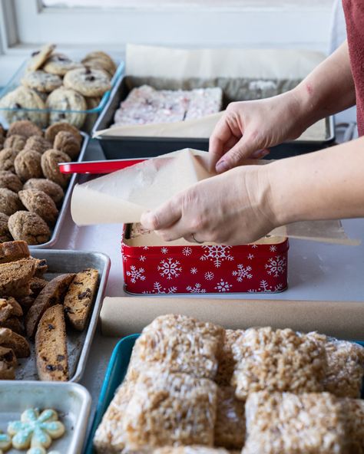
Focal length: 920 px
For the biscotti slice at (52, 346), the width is 0.032m.
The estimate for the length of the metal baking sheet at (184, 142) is 0.327m.
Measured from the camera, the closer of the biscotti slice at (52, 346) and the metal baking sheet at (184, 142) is the biscotti slice.
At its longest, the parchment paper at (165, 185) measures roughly 0.324m.
